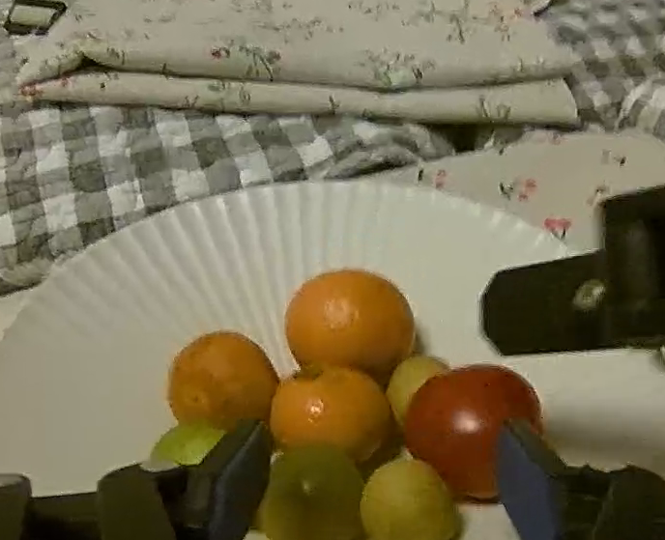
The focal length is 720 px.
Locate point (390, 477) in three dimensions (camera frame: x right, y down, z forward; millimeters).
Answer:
(14, 52, 175)

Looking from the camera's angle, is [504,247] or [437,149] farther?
[437,149]

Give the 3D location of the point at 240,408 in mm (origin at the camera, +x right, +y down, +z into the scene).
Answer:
(-27, 40, 207)

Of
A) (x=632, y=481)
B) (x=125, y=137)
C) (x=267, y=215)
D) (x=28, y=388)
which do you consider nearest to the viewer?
(x=632, y=481)

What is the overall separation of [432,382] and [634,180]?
0.192m

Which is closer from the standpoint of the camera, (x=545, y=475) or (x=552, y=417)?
(x=545, y=475)

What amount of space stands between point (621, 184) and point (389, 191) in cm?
12.4

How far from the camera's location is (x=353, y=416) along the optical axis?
19.9 cm

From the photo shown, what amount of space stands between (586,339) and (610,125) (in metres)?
0.320

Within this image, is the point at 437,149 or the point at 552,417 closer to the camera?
the point at 552,417

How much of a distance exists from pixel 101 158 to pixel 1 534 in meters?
0.264

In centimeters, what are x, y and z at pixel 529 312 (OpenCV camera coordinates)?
(3.4, 0.7, 12.2)

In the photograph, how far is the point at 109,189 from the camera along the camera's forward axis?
0.313 metres

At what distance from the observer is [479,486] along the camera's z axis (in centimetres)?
18.2

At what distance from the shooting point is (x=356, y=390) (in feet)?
0.681

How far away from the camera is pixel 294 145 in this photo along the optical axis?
1.125 ft

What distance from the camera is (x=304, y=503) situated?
17.6 centimetres

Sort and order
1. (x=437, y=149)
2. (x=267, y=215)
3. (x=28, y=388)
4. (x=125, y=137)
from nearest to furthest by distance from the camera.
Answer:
(x=28, y=388), (x=267, y=215), (x=125, y=137), (x=437, y=149)

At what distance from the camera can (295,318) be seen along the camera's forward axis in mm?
232

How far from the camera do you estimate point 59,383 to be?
21.8 cm

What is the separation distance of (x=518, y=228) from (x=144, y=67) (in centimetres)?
20.2

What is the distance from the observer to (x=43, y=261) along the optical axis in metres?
0.295

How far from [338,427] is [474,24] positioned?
305 millimetres
